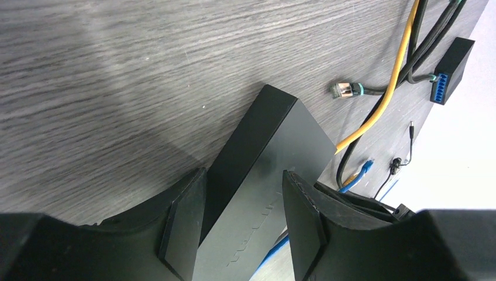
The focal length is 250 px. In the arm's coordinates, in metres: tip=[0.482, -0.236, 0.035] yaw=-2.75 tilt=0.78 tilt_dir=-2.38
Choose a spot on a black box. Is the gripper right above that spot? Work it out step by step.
Black box: pixel (279, 141)
Spot straight below the gripper: (242, 172)
Error right in the picture ≈ 0.022 m
Error up in the picture ≈ 0.016 m
Picture right, in the arm's axes = (cos(yaw), sin(yaw)) = (cos(-2.75), sin(-2.75)) = (-0.924, -0.382)
Picture up, in the arm's axes = (-sin(yaw), cos(yaw)) = (0.382, -0.924)
Move = error right · picture right + error up · picture up = 0.022 · (-0.924, -0.382) + 0.016 · (0.382, -0.924) = (-0.014, -0.023) m
Goal = tip + move = (0.482, -0.236) + (-0.014, -0.023) = (0.468, -0.259) m
Length of the move = √((-0.014)² + (-0.023)²) = 0.027 m
Lined up (within 0.02 m)? 0.027 ≥ 0.02, so no
